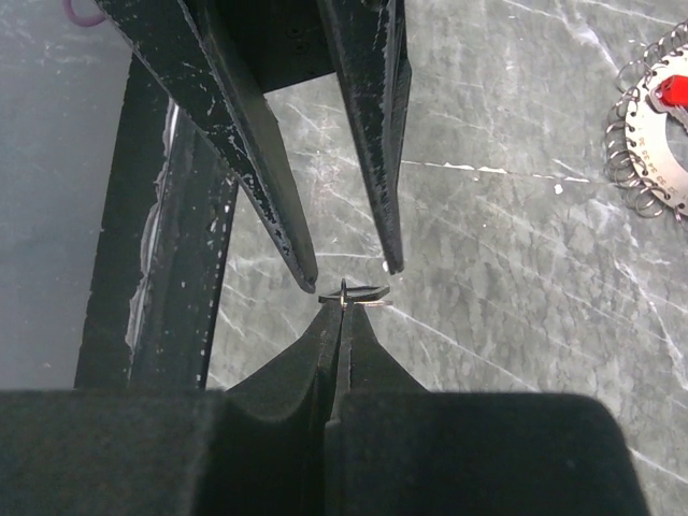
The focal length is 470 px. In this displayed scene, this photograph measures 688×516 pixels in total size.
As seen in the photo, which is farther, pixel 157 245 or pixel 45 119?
pixel 45 119

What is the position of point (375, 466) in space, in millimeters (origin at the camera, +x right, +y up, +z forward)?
(2, -13, 30)

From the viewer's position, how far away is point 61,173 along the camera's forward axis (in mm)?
430

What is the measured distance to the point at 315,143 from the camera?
387mm

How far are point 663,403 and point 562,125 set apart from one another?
215 millimetres

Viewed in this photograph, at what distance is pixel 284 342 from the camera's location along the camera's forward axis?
0.380 m

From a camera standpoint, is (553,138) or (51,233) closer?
(553,138)

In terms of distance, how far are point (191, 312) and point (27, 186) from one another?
20.3 centimetres

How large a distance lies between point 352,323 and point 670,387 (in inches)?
12.24

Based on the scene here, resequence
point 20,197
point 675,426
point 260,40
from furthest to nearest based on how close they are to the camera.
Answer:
point 20,197 > point 675,426 > point 260,40

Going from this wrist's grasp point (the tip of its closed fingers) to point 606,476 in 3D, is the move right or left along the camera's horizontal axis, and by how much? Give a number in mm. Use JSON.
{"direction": "right", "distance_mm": 17}

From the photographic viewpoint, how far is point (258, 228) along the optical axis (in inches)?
15.42

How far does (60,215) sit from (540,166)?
0.413m

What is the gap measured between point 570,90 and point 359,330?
0.322 m

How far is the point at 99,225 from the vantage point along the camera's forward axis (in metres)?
0.417

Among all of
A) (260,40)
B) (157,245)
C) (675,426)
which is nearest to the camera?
(260,40)

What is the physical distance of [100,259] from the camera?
0.414m

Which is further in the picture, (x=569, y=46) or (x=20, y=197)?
(x=20, y=197)

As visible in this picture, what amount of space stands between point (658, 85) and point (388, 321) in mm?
264

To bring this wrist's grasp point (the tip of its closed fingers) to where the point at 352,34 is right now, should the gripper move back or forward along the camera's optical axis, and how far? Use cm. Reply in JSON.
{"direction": "back", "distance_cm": 3.7}

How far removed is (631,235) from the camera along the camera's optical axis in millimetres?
332

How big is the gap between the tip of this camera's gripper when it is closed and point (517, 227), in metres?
0.243

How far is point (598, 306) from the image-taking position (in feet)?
1.094

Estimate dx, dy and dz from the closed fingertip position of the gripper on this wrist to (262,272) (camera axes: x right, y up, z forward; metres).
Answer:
(-0.066, 0.006, 0.238)

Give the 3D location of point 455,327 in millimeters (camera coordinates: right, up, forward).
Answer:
(85, -53, 353)

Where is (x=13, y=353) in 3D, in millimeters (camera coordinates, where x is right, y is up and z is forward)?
(-296, -85, 426)

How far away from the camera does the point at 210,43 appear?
0.114 m
